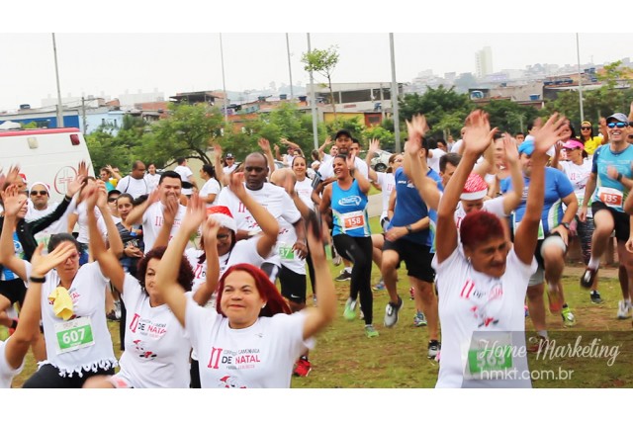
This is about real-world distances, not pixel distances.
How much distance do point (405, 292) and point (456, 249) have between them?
7183 millimetres

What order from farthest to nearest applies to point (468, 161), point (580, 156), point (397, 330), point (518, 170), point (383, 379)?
point (580, 156) > point (397, 330) > point (383, 379) > point (518, 170) > point (468, 161)

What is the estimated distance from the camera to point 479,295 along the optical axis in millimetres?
4074

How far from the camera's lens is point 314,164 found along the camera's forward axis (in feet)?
49.4

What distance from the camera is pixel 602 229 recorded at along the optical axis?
8.12 meters

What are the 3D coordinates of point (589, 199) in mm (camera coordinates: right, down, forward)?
(2807, -122, 9430)

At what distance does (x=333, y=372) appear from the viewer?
24.7 feet

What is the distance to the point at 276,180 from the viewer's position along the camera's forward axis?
9.52 metres

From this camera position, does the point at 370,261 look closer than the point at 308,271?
Yes

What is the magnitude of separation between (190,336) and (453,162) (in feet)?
12.2

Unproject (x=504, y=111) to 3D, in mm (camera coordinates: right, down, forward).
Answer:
(5304, -2812, 25859)

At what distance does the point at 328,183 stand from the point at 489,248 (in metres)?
6.37

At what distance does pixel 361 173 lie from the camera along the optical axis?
948 centimetres

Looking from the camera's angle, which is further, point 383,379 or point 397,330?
point 397,330

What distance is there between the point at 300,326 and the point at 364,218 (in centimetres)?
513

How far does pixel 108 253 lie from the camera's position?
546 cm

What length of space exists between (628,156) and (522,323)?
4.43 metres

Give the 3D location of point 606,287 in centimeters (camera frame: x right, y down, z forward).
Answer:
(335, 88, 1060)

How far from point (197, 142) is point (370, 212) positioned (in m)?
5.64

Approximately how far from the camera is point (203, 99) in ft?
105

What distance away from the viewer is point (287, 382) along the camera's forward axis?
4.20 m

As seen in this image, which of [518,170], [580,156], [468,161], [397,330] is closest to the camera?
[468,161]
